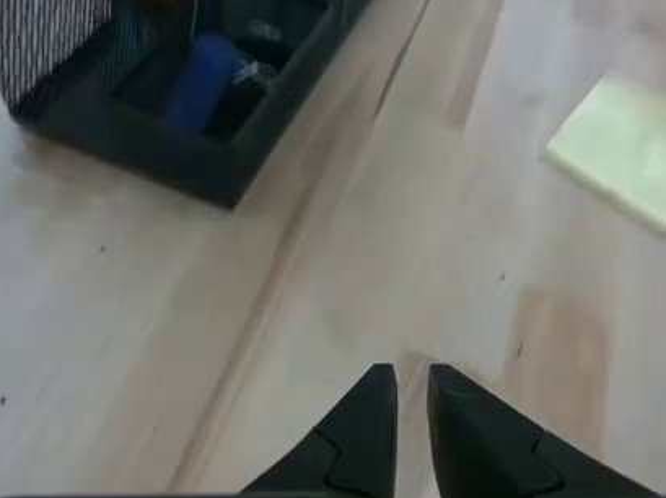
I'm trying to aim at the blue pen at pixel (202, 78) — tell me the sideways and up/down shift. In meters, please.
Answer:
left 0.078 meters and up 0.065 meters
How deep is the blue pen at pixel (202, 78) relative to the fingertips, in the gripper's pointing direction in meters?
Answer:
0.137 meters
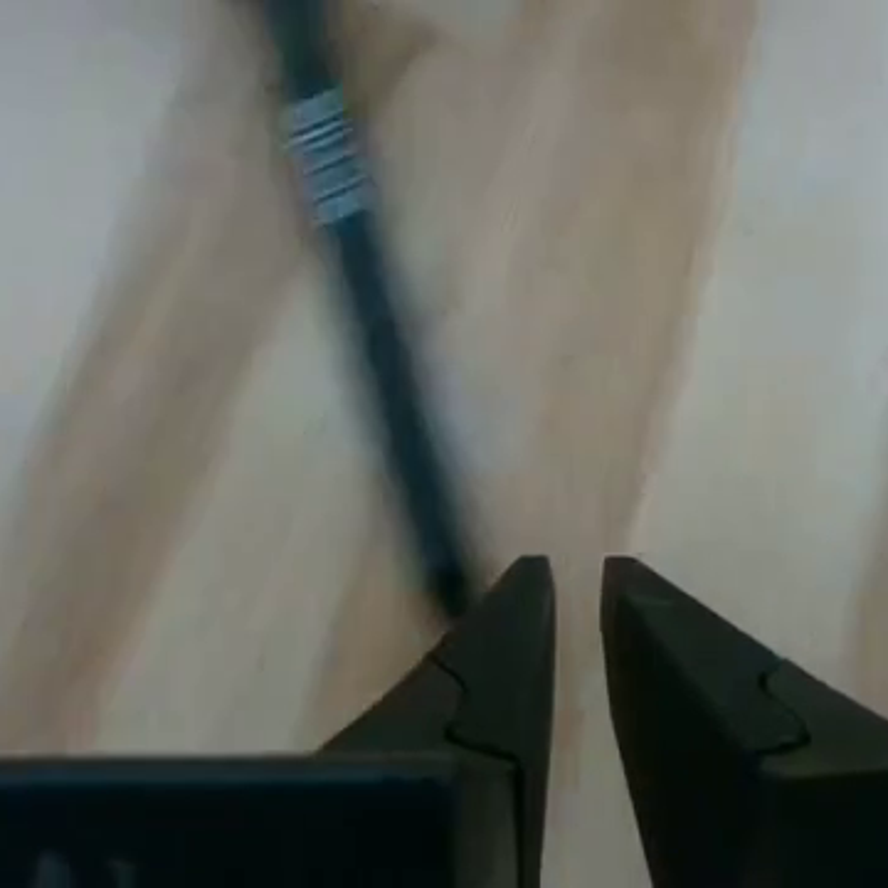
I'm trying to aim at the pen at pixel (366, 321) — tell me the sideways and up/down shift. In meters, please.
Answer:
left 0.032 meters and up 0.033 meters
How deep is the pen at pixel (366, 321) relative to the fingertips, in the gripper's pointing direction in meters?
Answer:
0.024 meters
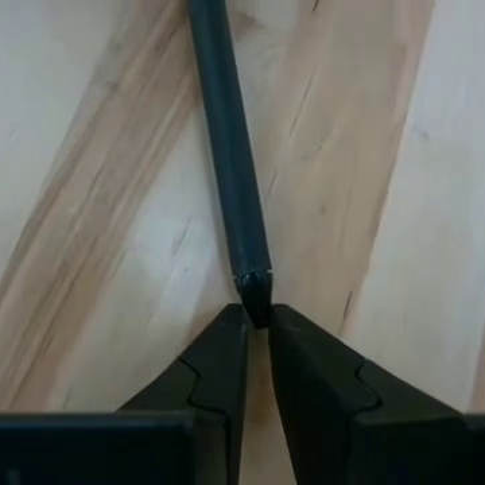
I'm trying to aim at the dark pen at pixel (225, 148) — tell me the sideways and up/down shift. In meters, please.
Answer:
left 0.008 meters and up 0.043 meters
